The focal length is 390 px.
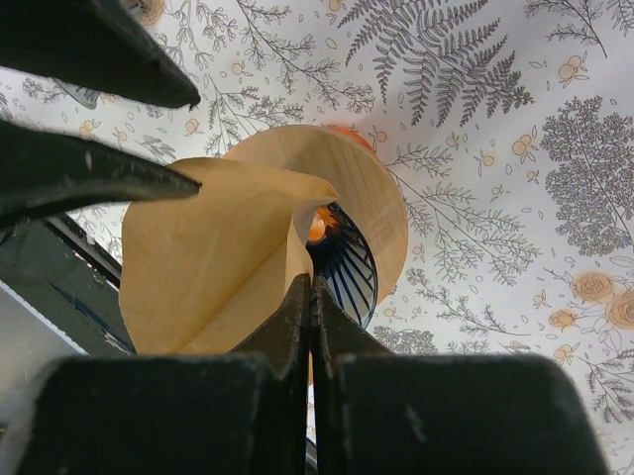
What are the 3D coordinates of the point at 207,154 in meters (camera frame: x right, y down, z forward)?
(-0.101, -0.079, 0.362)

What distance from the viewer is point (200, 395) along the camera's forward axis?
0.106 feet

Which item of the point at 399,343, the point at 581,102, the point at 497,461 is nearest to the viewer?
the point at 497,461

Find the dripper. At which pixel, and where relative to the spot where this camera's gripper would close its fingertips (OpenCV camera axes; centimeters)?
[371, 188], offset (3.1, -4.3, 4.8)

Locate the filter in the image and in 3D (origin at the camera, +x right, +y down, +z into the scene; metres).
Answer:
(208, 267), at (-0.046, 0.013, 0.169)

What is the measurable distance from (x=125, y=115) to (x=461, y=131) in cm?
30.2

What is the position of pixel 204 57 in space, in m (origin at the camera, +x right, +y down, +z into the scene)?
(-0.095, -0.155, 0.329)

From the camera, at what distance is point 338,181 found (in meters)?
0.200

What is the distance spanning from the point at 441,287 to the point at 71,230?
1.322 feet

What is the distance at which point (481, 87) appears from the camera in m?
0.295

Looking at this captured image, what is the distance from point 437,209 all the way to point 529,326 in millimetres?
145

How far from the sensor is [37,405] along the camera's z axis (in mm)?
32

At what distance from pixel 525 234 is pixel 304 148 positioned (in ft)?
0.757

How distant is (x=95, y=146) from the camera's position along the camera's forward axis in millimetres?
88

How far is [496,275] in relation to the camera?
1.143 feet

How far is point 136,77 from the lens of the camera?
0.110 m

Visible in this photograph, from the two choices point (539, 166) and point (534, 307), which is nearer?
point (539, 166)

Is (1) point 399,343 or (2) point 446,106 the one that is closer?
(2) point 446,106

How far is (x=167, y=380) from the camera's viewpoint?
0.033m
